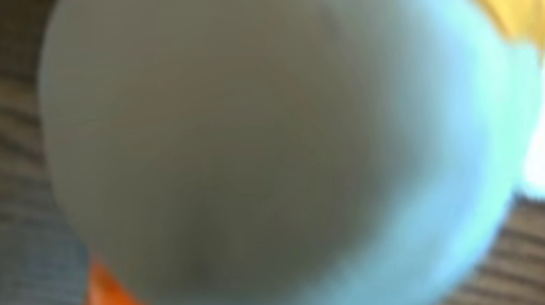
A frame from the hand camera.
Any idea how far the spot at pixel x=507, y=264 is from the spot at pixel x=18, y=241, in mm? approximately 127 mm
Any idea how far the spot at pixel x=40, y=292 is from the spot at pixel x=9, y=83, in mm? approximately 54 mm
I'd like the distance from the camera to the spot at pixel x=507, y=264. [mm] approximately 146 mm
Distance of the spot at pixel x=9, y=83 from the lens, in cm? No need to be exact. approximately 12 cm
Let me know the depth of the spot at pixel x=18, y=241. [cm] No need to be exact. approximately 13 cm
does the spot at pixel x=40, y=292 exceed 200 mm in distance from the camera no
